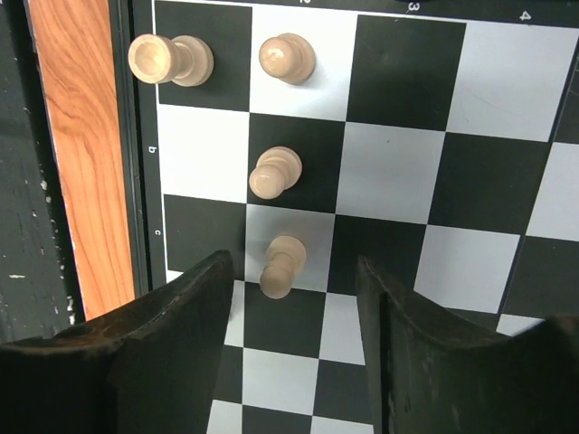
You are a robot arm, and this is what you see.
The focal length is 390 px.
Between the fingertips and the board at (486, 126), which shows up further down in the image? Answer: The fingertips.
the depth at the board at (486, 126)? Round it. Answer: 13 cm.
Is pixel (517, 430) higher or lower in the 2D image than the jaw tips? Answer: Lower.
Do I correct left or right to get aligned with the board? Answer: Right.
